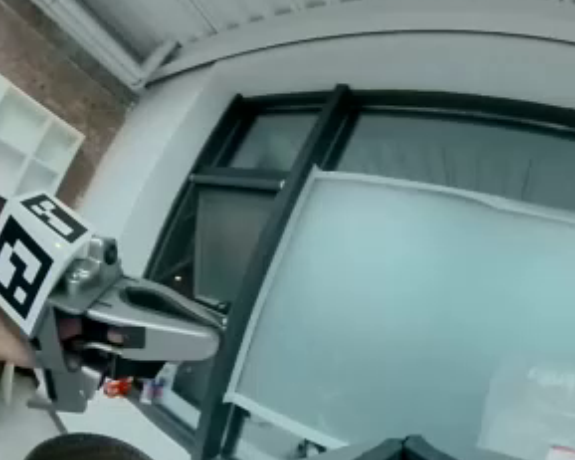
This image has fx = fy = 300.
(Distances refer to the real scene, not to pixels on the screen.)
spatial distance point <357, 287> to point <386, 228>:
0.9 feet
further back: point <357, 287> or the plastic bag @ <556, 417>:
point <357, 287>
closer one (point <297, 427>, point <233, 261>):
point <297, 427>
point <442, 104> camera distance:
4.4 feet
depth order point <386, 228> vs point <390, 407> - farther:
point <386, 228>
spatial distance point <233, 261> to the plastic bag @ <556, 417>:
5.2 feet
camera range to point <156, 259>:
6.2 feet
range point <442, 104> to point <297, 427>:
5.4 feet
